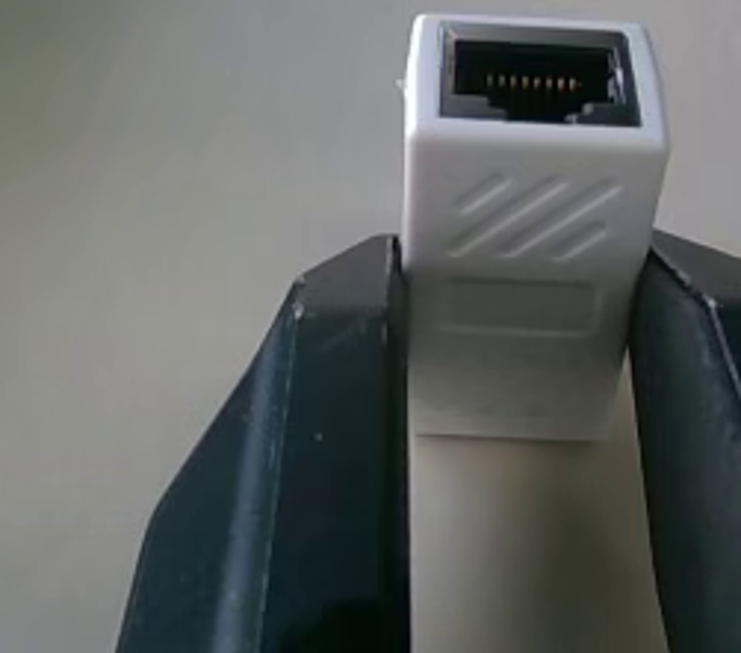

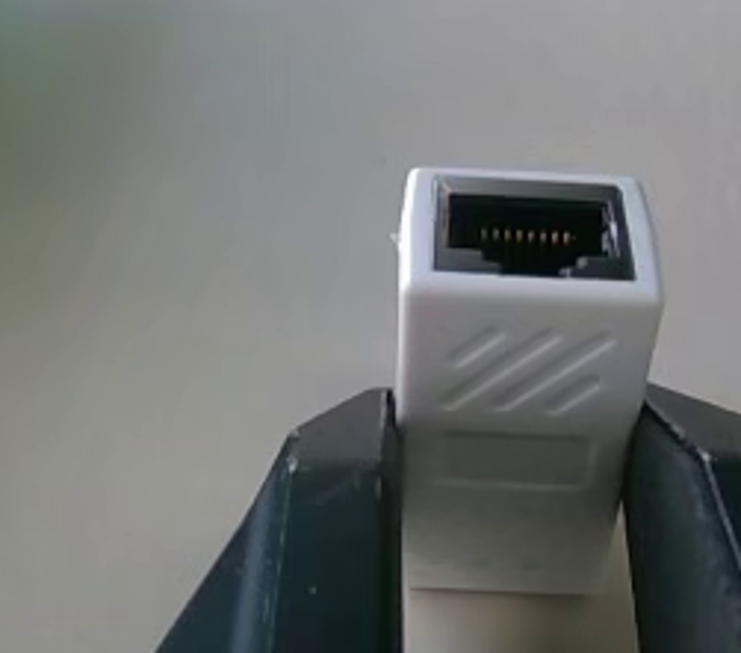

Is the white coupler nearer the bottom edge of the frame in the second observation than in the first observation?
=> yes
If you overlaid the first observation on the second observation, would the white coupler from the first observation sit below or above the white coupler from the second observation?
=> above
